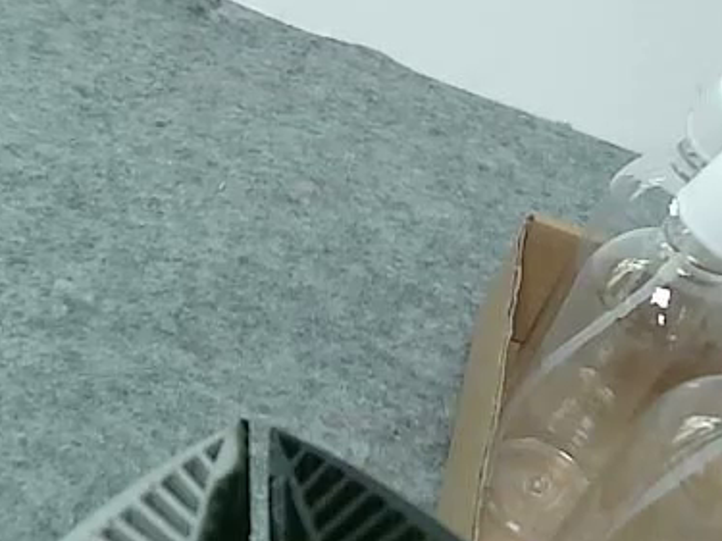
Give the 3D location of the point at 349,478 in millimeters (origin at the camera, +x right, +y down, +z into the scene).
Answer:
(-2, 29, 119)

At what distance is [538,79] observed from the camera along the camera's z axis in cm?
51.9

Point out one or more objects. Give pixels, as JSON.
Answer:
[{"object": "box", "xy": [480, 401]}]

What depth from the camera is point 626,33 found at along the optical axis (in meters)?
0.49

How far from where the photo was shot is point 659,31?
19.17 inches

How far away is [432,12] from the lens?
52.0 centimetres

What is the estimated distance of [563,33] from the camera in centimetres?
50.2

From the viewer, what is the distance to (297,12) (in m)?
0.54

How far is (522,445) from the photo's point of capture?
0.28 meters

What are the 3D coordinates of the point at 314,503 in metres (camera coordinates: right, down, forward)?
(-0.006, 0.032, 0.116)

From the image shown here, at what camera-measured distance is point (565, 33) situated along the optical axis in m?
0.50
